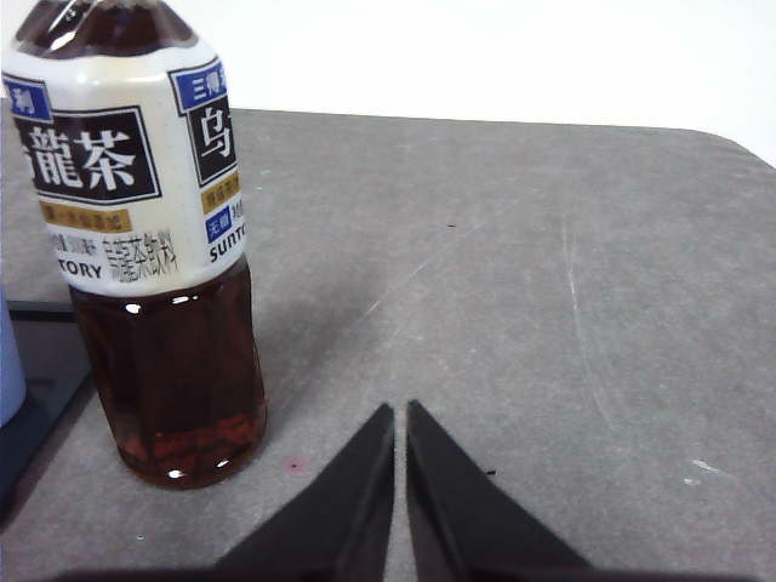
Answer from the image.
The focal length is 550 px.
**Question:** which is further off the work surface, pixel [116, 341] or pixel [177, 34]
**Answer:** pixel [177, 34]

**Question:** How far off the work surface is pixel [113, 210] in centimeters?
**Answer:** 12.8

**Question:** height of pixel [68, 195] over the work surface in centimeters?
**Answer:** 13.2

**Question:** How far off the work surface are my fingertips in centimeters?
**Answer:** 11.2

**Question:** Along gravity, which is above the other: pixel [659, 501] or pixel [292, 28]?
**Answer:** pixel [292, 28]

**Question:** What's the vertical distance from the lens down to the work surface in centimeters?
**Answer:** 20.6

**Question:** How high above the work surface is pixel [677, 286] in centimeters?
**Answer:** 0.0

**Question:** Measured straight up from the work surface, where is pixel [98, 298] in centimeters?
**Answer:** 9.6

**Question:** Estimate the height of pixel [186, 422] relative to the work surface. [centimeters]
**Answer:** 3.8

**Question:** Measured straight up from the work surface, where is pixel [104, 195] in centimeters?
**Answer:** 13.3

